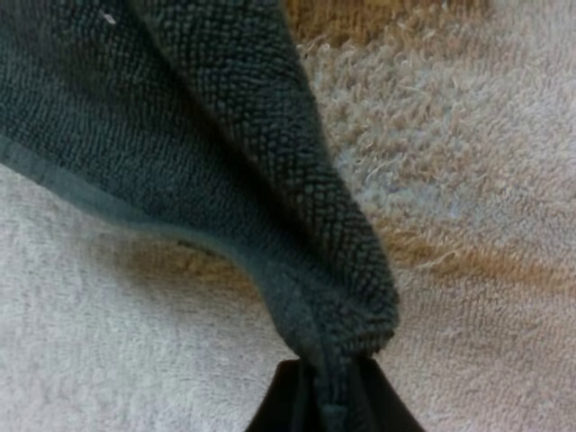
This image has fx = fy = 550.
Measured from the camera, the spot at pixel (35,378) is 186 millimeters away.
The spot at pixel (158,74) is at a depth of 168 millimeters.
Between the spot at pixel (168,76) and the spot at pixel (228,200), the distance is 42 millimeters.
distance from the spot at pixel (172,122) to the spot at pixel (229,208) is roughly 32 millimeters
